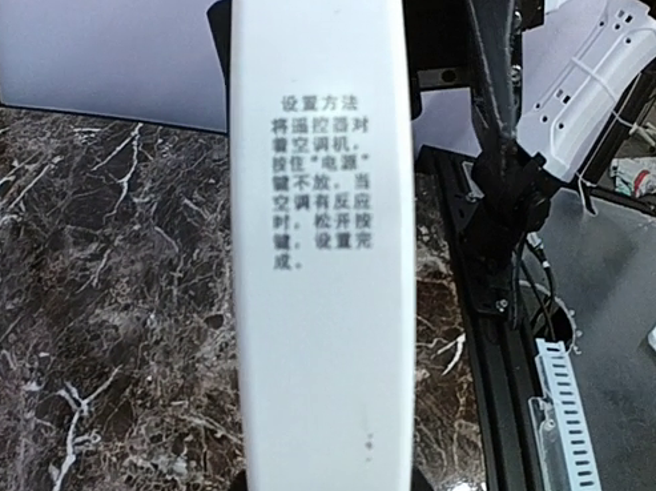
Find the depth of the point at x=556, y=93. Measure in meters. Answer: Roughly 0.390 meters.
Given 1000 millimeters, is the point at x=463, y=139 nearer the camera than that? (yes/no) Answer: yes
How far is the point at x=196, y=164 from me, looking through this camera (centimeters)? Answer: Close to 53.1 centimeters.
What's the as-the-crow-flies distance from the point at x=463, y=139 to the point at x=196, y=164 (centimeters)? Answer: My estimate is 39.9 centimeters.
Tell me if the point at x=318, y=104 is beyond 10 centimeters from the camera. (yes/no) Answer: no
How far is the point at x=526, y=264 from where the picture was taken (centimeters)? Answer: About 52.8 centimeters.
